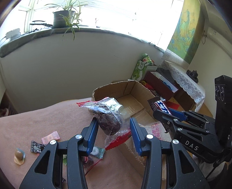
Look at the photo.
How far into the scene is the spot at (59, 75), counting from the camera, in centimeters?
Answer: Approximately 50.6 cm
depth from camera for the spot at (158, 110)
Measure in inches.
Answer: Approximately 5.7 in
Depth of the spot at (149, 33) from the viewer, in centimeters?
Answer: Approximately 139.4 cm
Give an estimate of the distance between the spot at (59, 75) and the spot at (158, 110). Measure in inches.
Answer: Approximately 23.5 in
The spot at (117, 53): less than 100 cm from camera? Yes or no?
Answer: Yes
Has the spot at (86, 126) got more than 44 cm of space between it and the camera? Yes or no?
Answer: No
